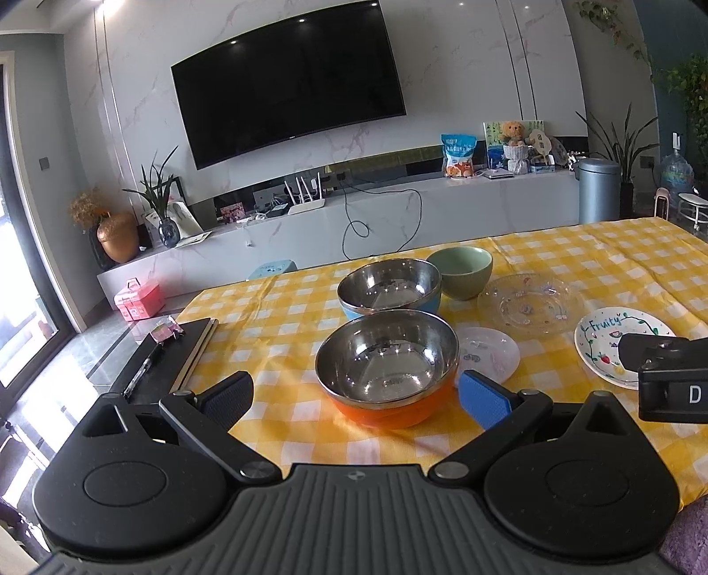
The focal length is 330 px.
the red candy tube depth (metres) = No red candy tube in this image
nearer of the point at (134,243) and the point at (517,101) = point at (517,101)
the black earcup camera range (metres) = No black earcup in view
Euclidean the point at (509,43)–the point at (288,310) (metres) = 1.81
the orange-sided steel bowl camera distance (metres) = 0.31
